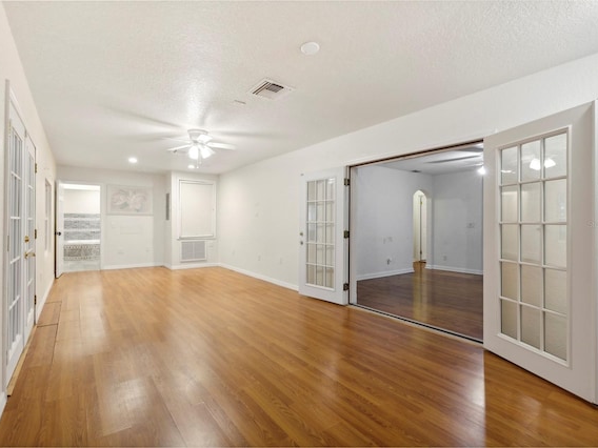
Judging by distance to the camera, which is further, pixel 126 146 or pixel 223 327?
pixel 126 146

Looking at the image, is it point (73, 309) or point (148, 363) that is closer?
point (148, 363)

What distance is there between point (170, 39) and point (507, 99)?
3.01 m

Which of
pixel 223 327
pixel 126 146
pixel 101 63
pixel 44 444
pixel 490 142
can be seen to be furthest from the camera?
pixel 126 146

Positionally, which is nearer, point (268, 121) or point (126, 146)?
point (268, 121)

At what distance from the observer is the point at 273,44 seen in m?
2.25

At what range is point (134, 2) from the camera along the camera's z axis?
1.79 metres

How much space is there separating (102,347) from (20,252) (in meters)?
1.16

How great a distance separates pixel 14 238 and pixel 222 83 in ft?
7.49

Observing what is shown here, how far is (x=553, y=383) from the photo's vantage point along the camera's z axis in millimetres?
2346

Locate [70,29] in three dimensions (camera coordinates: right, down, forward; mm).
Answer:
(-1586, -1343, 2025)

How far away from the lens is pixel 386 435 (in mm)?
1755

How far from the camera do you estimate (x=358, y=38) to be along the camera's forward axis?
2.20 m

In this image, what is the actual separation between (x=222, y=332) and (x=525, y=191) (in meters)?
3.24

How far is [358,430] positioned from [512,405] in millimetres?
1124

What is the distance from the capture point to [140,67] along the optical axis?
2.52m

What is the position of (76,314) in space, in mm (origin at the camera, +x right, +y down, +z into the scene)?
(-2964, 1209, 3893)

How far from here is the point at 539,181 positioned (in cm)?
254

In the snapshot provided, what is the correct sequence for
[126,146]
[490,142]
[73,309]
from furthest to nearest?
[126,146]
[73,309]
[490,142]

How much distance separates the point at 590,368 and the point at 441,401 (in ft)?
3.37

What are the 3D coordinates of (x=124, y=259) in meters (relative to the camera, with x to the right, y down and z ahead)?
(-4.57, 0.92, 7.71)

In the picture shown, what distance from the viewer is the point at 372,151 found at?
4180mm

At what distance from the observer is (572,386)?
2.22 metres
